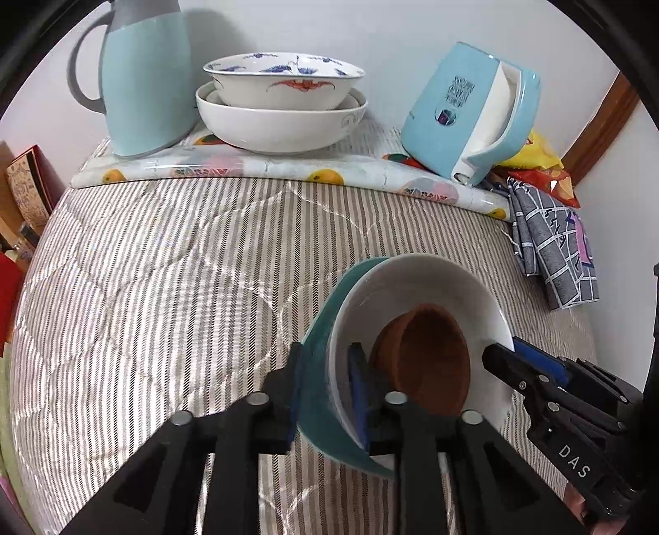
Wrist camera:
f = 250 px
The teal plate @ (319, 329) has a depth from the camera of 142 millimeters.
The camera sees the blue kettle @ (461, 111) at a depth of 218 millimeters.
The range from the camera to the fruit-patterned mat @ (255, 169) is 226 millimeters.
How much farther the patterned bowl @ (284, 82) is than the brown wooden bowl @ (424, 362) from the camera: 23 millimeters.
Of the point at (283, 166) and the larger white bowl @ (284, 124), the more remote from the camera is the point at (283, 166).
From the teal plate @ (319, 329) to the larger white bowl @ (284, 124) it is 173 millimeters.
Depth comparison of the point at (245, 370) and the point at (297, 108): the farther is the point at (297, 108).
Relative to the camera, the point at (513, 218) is deeper than the point at (229, 413) by 208 millimeters.
